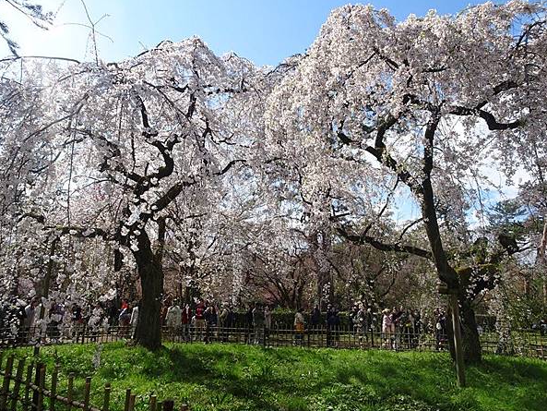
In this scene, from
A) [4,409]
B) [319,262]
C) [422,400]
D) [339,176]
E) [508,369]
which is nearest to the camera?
[4,409]

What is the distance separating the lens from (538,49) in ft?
24.0

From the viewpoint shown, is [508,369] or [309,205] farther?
[309,205]

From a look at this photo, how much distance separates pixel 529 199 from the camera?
8.71m

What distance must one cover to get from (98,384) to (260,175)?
5.45m

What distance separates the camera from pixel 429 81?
7.64 meters

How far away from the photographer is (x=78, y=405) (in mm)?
4562

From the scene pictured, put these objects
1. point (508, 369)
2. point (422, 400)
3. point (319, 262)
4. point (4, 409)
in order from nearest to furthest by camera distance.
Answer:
1. point (4, 409)
2. point (422, 400)
3. point (508, 369)
4. point (319, 262)

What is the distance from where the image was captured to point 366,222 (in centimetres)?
1214

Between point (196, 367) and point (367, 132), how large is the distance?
5738 mm

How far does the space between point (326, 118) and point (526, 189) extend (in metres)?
4.29

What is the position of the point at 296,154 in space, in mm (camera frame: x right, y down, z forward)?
(511, -1123, 9899)

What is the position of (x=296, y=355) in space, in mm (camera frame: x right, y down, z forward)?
(515, 3334, 9973)

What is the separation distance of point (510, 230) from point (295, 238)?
9087 millimetres

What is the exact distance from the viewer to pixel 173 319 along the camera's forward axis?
13.6m

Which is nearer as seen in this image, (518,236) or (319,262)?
(518,236)

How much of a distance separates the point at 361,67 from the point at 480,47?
1996mm

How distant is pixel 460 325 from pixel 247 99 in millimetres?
6765

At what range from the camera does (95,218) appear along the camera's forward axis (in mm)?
8331

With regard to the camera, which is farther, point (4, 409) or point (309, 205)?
point (309, 205)

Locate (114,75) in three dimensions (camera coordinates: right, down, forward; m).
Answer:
(-2.26, -1.85, 6.38)

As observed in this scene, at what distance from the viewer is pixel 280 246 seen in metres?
16.9

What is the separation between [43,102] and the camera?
5.94 meters
